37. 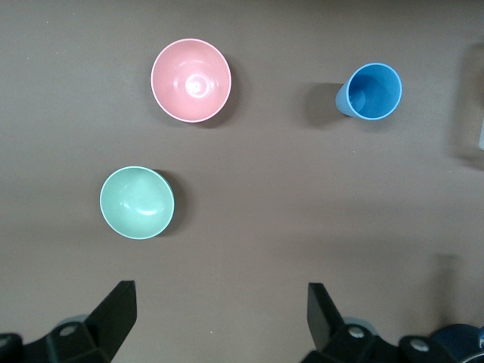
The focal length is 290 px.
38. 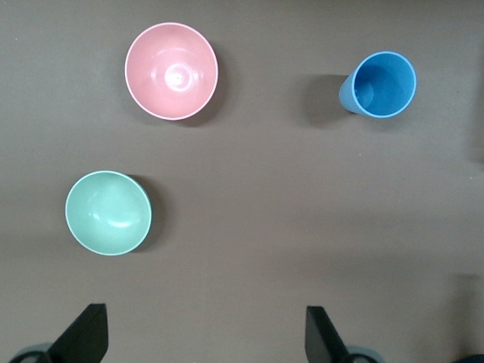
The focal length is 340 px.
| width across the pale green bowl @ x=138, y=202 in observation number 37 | 5.2 inches. |
